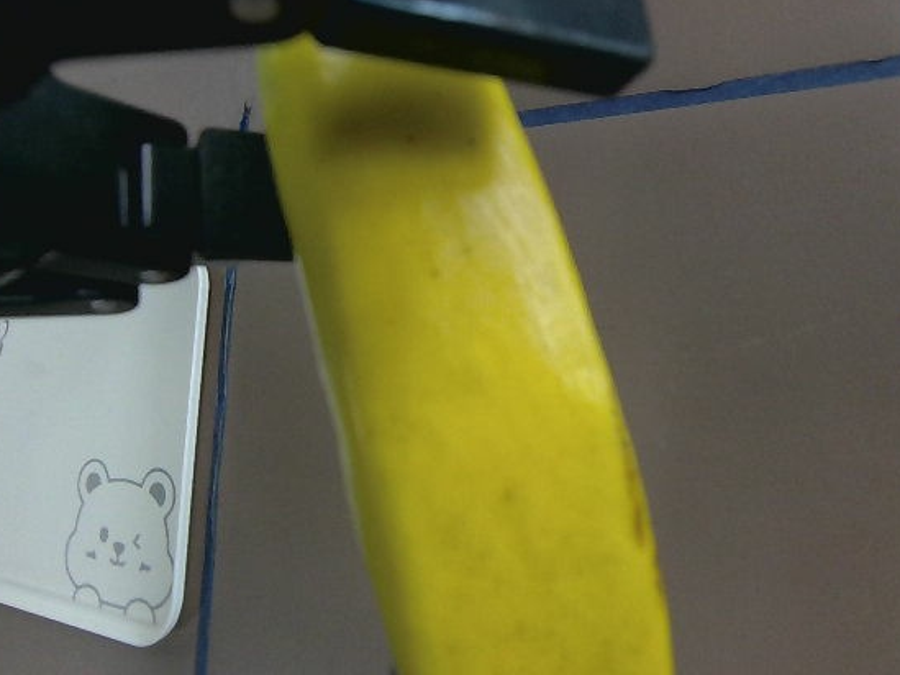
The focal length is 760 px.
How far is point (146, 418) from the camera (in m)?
0.526
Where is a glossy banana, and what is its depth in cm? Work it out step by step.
Pixel: (490, 469)
Edge pixels: (331, 391), (594, 330)
Span in pixels = sqrt((594 - 331)**2 + (391 - 330)**2) = 270 px
Real span ~ 4.4 cm
Depth = focal length * real span / span in pixels = 760 * 4.4 / 270 = 12.4 cm
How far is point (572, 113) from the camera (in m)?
0.404
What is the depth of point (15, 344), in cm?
61.1
